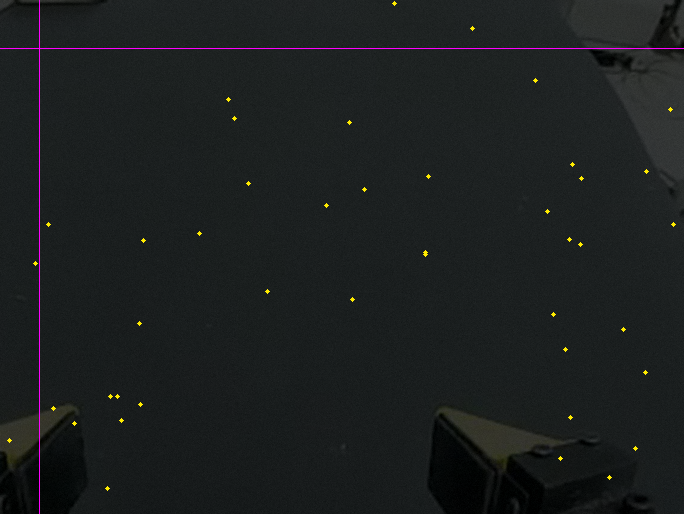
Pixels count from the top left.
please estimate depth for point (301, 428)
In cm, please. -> About 25.8 cm
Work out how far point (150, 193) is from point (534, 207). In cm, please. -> About 27.1 cm
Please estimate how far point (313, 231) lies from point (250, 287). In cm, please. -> About 5.5 cm
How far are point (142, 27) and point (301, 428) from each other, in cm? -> About 40.7 cm
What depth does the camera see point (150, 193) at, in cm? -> About 33.1 cm
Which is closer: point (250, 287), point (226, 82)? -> Point (250, 287)
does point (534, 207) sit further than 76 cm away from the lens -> No
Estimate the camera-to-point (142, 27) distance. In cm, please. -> About 44.0 cm
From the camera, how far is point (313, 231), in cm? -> About 32.3 cm
